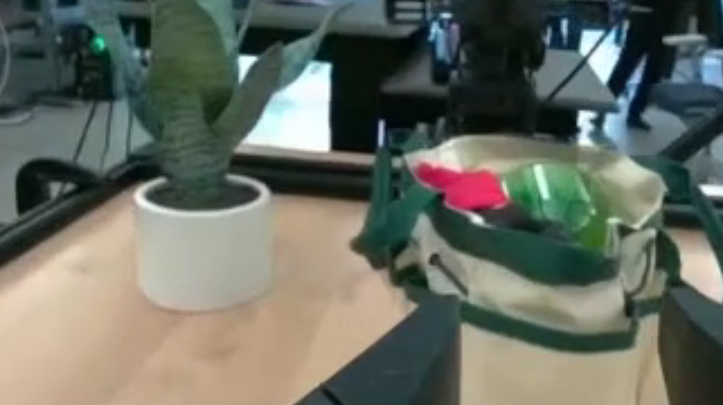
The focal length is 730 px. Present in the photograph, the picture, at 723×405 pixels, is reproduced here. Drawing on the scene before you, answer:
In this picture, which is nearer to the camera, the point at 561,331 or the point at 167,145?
the point at 561,331

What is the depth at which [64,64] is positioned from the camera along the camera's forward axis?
15.520ft

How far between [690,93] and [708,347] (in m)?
3.907

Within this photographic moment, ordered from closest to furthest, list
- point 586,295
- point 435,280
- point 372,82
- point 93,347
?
point 586,295 < point 435,280 < point 93,347 < point 372,82

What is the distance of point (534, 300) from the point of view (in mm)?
303

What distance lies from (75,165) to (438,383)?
72.1 cm

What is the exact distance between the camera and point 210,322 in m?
0.526

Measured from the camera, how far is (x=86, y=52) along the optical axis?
4.740 m

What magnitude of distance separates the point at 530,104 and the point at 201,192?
352mm

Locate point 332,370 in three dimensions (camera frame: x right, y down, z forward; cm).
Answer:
(-1.6, 10.5, 47.0)

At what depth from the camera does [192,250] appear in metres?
0.526

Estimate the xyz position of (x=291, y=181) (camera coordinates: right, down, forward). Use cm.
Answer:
(-7.0, -2.3, 79.3)

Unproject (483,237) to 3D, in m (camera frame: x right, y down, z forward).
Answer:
(0.053, 0.015, 0.314)

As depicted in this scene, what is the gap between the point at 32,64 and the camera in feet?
15.206

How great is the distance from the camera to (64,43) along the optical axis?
4715 mm

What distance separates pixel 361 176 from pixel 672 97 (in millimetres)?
3248

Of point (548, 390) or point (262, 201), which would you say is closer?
point (548, 390)

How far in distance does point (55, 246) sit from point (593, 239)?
44.8 centimetres

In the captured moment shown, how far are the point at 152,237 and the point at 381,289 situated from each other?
17.1 cm

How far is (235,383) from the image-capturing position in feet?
1.500

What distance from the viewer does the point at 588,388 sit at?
31.7 centimetres

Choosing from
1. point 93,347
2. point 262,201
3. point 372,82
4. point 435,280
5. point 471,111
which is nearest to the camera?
point 435,280

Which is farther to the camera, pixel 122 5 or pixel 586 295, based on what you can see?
pixel 122 5
